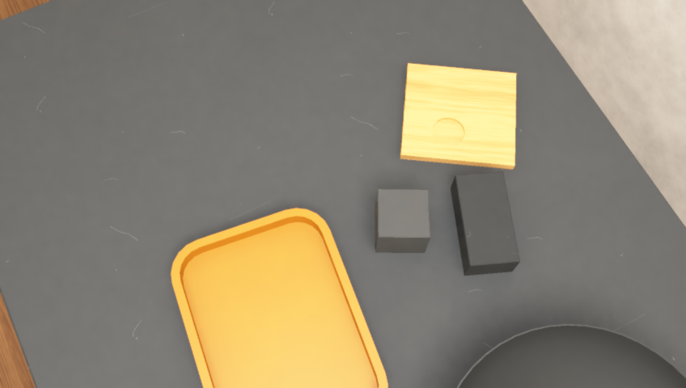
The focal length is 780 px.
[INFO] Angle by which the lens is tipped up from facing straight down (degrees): 22 degrees
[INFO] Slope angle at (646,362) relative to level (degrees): 57 degrees
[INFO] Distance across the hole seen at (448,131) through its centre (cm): 3.0 cm
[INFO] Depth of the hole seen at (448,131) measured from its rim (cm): 0.3 cm
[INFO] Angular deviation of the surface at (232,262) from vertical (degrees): 90 degrees
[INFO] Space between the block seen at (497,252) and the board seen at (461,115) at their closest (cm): 1.7 cm
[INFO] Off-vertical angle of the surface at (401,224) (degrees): 90 degrees
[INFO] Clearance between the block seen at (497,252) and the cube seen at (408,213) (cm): 2.7 cm
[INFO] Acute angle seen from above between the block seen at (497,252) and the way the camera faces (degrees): 8 degrees
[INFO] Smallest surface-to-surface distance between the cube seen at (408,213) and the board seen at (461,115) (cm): 4.6 cm
